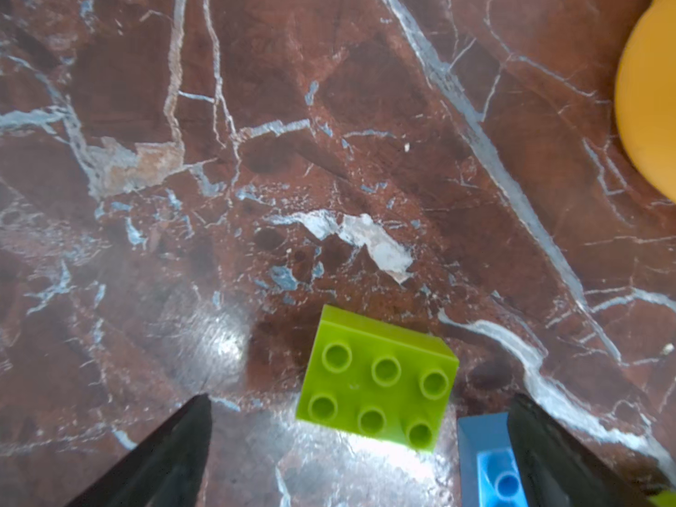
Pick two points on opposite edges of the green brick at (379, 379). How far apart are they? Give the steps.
Actual size ≈ 4.7 cm
Opposite edges: (309, 361), (448, 398)
Size in pixels = sqrt((448 - 309)^2 + (398 - 361)^2) = 144 px
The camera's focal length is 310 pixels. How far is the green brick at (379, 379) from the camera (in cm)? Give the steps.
Distance from the camera = focal length * actual size / size in pixels = 310 * 4.7 / 144 = 10.1 cm
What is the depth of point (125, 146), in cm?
11.1
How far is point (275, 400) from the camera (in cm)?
11.9
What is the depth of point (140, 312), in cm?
11.5
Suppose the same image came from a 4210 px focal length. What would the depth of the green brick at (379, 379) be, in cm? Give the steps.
Distance from the camera = focal length * actual size / size in pixels = 4210 * 4.7 / 144 = 137.4 cm
